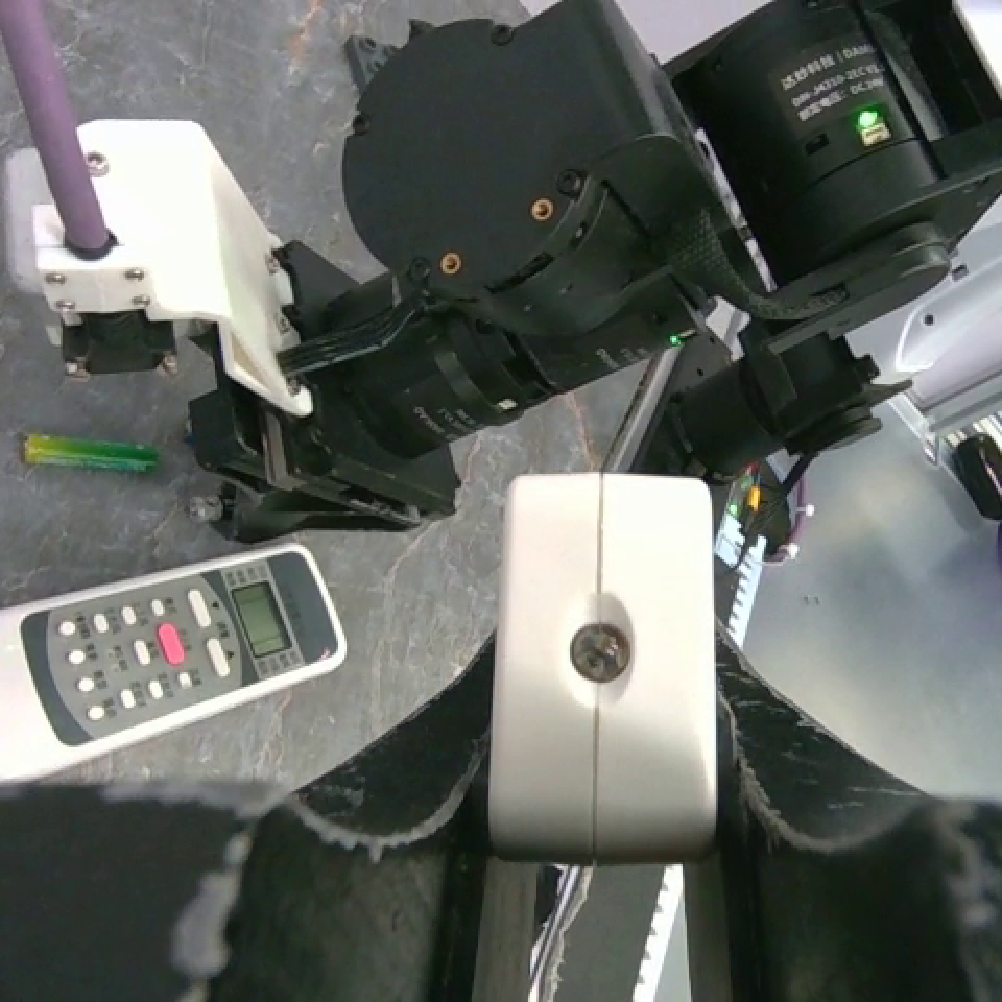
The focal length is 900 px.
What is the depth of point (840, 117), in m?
0.223
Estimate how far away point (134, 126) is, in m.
0.205
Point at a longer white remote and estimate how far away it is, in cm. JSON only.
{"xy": [59, 679], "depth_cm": 28.2}
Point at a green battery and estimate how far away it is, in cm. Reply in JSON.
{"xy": [78, 454], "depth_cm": 32.0}
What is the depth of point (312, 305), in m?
0.265
